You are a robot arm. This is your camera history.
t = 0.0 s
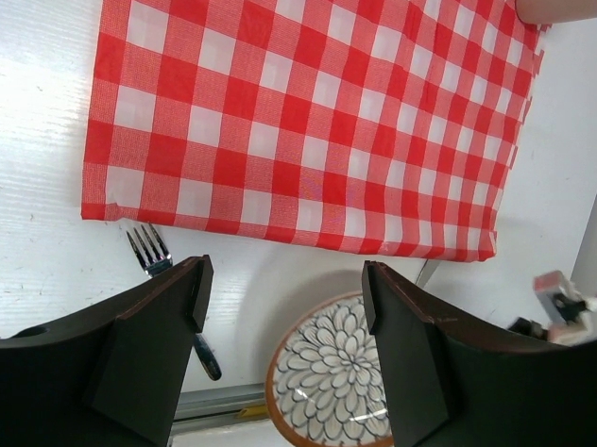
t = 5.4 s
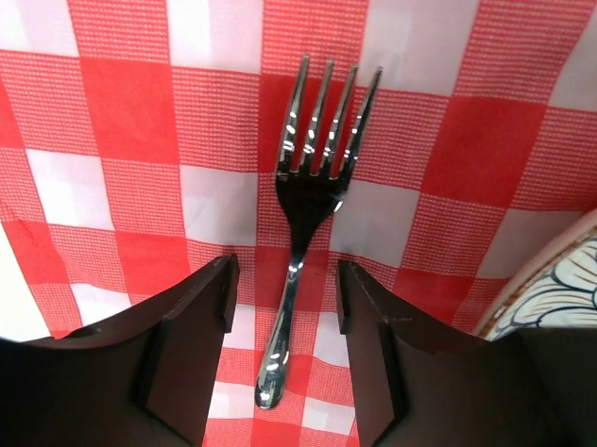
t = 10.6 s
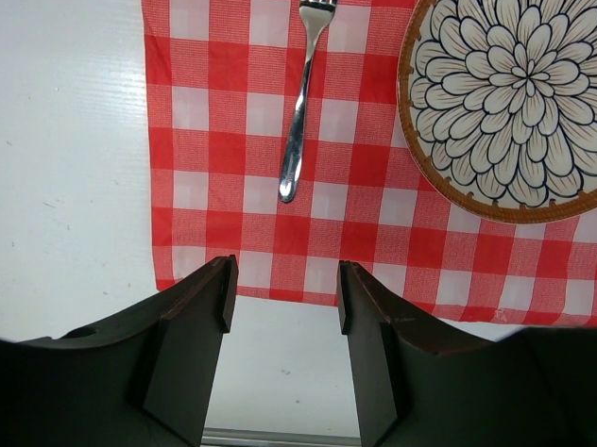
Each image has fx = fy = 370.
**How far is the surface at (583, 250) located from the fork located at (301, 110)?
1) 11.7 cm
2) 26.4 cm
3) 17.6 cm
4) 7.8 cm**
2

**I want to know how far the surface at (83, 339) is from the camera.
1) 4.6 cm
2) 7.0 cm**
2

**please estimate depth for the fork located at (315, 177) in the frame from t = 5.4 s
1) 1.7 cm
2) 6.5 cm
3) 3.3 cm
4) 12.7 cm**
4

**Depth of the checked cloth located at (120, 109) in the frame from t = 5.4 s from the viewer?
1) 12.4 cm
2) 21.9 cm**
1

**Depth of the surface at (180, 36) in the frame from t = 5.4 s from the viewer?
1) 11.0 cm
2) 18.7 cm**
1

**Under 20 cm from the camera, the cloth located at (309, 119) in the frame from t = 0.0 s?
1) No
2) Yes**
1

